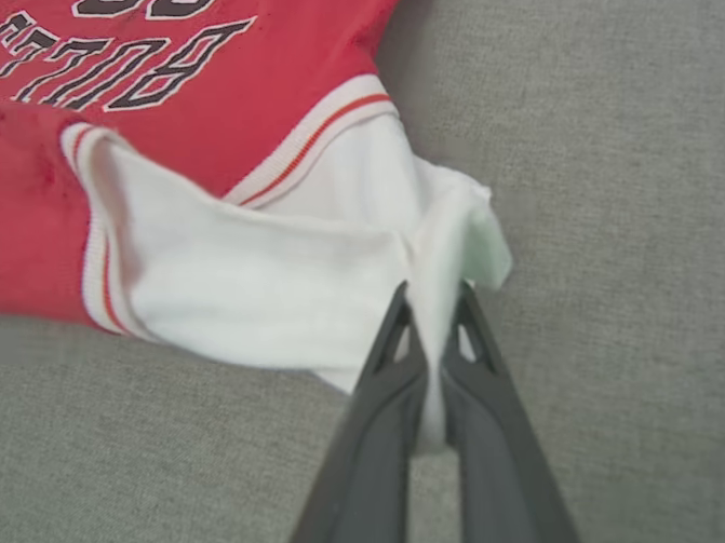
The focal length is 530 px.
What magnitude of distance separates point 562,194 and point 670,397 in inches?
3.03

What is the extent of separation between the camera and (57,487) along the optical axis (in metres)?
0.203

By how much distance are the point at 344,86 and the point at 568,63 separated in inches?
3.64

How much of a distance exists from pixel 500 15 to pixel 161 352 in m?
0.197

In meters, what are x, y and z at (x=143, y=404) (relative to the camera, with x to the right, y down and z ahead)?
(-0.079, 0.048, 0.202)

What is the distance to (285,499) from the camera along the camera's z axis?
176 millimetres

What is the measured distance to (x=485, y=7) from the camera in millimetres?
228

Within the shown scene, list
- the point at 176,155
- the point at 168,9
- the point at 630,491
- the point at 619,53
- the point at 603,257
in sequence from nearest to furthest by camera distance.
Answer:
the point at 630,491, the point at 603,257, the point at 619,53, the point at 176,155, the point at 168,9

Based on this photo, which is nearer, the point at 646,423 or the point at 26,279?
the point at 646,423

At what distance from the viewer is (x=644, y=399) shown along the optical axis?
0.501ft

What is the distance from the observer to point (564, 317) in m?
0.167

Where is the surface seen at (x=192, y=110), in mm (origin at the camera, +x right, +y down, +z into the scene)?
(-72, -70, 236)

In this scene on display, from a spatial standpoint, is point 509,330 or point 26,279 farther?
point 26,279

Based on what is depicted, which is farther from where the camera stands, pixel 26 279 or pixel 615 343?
pixel 26 279

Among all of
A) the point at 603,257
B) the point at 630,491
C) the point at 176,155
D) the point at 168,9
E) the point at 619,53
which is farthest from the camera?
the point at 168,9

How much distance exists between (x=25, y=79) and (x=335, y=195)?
0.206 meters

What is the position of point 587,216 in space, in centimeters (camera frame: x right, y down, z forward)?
(7.9, -2.0, 17.7)

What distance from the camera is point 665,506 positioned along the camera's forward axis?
0.142 m

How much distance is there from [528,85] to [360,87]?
7.0 cm

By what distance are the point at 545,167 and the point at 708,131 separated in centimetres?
6.2

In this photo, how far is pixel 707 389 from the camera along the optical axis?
0.149 m

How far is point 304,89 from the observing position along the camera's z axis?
0.216 meters

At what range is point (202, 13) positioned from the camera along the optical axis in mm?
265
